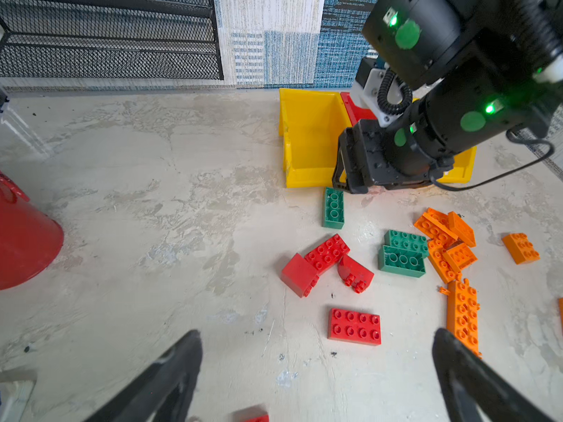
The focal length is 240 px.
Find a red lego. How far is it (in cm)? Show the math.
Pixel: (354, 327)
Edge pixels: (329, 323), (380, 330)
Span in the image = √((380 - 329)² + (330 - 323)²) = 51 px
True span ≈ 6.5 cm
Distance = focal length × true span / span in the image = 240 × 6.5 / 51 = 30.6 cm
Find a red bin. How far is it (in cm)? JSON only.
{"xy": [39, 238], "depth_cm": 27.6}
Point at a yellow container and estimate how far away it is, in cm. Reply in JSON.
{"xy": [314, 116], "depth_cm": 49.0}
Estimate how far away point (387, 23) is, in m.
0.153
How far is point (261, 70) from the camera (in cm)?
57.0
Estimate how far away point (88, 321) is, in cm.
26.7
